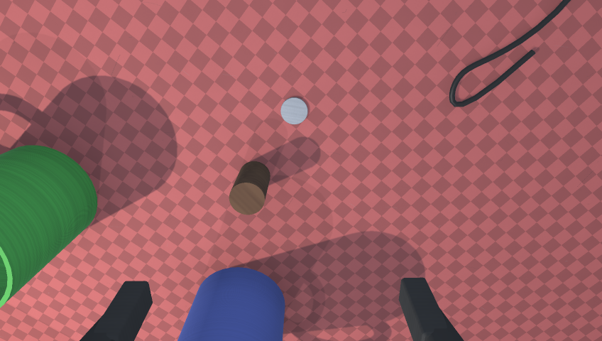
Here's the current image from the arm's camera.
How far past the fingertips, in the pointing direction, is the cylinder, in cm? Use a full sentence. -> Moving straight along its axis, the tool tip reaches the level of the cylinder after 15.5 cm.
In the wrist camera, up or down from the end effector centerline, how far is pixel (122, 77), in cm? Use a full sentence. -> Relative to where the jaws point in the wrist view, pixel (122, 77) is 2.2 cm up.
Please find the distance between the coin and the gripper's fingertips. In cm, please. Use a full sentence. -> The straight-line distance between the gripper tips and the coin is 19.6 cm.
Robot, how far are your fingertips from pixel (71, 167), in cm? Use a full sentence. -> Measured at the fingertips, my distance to pixel (71, 167) is 26.2 cm.
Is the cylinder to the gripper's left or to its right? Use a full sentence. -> Compared with the jaws, the cylinder is off to the left.
